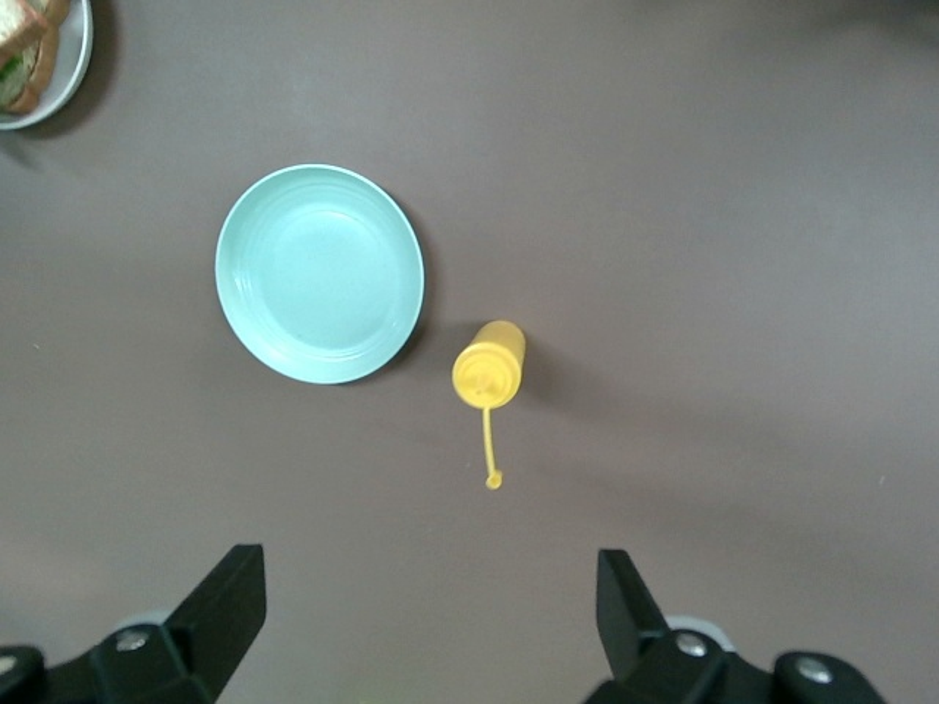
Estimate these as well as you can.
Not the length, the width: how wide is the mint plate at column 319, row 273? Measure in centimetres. roughly 19.9 centimeters
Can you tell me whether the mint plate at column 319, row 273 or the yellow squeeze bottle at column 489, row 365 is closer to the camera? the yellow squeeze bottle
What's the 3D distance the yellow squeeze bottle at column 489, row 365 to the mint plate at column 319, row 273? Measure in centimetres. roughly 23.0 centimeters
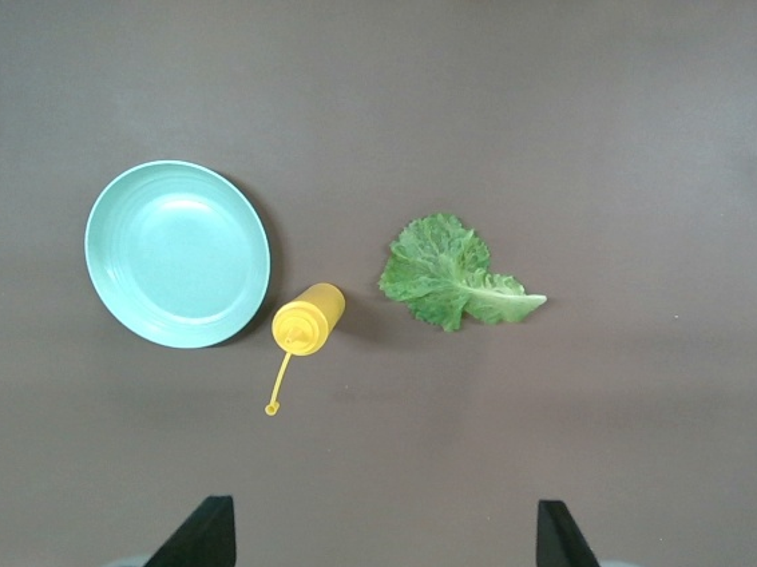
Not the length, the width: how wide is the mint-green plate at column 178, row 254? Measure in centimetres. roughly 19.7 centimeters
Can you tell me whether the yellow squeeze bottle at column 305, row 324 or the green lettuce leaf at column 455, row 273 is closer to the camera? the yellow squeeze bottle
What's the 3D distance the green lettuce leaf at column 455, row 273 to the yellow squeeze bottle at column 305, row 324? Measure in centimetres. roughly 18.6 centimeters
